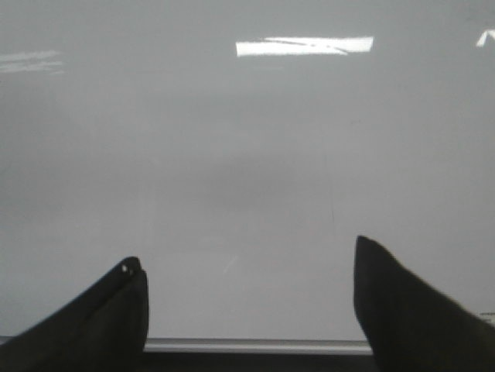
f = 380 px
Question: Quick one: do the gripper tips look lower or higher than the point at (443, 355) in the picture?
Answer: Higher

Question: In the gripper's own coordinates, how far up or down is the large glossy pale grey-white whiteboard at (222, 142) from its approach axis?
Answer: Down: 2.9 cm

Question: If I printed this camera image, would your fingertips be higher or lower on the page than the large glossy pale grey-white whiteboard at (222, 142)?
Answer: Lower

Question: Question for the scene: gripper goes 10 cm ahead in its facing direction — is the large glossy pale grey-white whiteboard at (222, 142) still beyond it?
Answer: Yep

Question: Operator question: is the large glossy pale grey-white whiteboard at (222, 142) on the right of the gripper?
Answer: Nope

